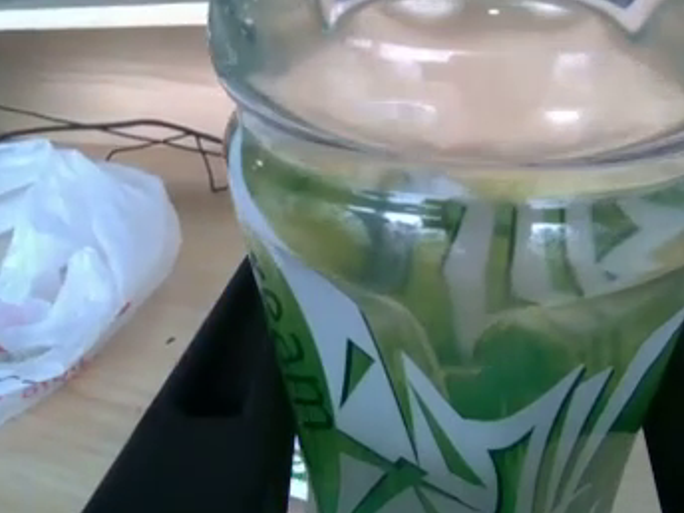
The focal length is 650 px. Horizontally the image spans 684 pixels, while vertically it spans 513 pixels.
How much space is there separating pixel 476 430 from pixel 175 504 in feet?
0.116

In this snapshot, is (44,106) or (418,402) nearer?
(418,402)

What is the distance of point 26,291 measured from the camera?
0.471 m

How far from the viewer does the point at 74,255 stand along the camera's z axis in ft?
1.493

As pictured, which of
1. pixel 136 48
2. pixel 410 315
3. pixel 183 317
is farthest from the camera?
pixel 136 48

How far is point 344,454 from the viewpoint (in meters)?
0.090

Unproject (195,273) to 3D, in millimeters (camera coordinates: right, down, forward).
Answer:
(-112, 13, 520)

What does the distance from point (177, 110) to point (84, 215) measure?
1.028ft

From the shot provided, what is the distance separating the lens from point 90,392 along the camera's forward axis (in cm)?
40.7

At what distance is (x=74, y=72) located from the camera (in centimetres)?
79.5

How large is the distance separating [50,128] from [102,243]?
0.467m

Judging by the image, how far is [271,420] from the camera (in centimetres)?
8.6

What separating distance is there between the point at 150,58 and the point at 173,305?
374mm

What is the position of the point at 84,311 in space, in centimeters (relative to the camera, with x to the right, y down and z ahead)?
(-15.4, 3.3, 41.0)

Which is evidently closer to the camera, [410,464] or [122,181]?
[410,464]

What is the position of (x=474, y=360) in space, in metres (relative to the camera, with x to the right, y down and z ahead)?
(0.015, 0.012, 0.075)

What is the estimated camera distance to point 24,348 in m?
0.445

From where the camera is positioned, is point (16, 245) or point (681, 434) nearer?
point (681, 434)

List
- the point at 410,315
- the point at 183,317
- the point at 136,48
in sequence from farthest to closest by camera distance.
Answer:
the point at 136,48, the point at 183,317, the point at 410,315

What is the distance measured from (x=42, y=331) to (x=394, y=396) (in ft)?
1.391

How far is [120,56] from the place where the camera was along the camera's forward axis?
0.758 meters

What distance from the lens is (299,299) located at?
8.1 centimetres
